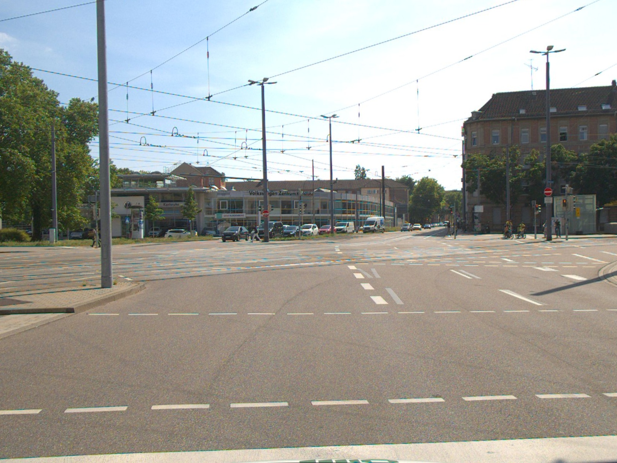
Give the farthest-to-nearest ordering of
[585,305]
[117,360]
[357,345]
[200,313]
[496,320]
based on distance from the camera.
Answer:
1. [585,305]
2. [200,313]
3. [496,320]
4. [357,345]
5. [117,360]

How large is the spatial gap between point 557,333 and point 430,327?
1865mm

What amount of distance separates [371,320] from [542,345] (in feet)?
10.2

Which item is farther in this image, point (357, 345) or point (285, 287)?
point (285, 287)

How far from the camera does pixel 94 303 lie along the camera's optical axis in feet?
38.7

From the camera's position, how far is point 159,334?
9.01 metres

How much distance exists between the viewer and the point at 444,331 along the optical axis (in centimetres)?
939

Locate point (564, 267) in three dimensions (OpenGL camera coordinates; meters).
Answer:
(9.28, -1.24, -22.45)

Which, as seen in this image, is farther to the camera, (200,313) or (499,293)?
(499,293)

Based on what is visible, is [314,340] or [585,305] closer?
[314,340]

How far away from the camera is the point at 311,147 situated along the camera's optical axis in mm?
34433

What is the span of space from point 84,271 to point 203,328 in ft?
46.9

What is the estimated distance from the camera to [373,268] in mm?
21979

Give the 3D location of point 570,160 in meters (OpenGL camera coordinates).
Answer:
(33.62, 8.65, -79.31)

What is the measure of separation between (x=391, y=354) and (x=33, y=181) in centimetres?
6881

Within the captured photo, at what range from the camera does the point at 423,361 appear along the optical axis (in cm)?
719

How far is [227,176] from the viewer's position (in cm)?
5638

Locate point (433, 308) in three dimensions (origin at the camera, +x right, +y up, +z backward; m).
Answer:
(2.45, -1.44, -12.15)

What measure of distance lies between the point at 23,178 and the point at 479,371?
6545 cm

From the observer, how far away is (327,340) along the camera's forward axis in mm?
8559

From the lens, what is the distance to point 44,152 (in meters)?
66.2

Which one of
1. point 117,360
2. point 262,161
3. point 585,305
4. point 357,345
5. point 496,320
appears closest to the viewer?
point 117,360

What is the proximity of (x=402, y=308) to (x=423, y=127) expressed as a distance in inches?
729
